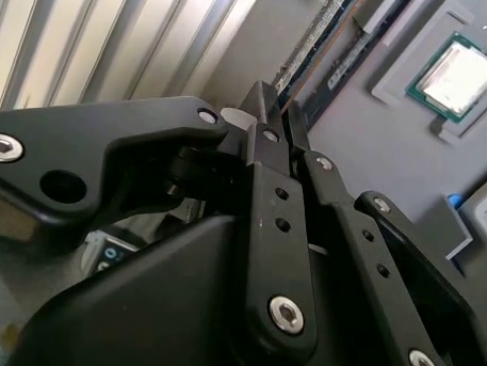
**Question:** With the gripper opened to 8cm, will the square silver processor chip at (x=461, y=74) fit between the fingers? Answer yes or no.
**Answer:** yes

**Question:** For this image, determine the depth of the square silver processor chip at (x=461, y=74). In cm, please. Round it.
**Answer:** 21cm

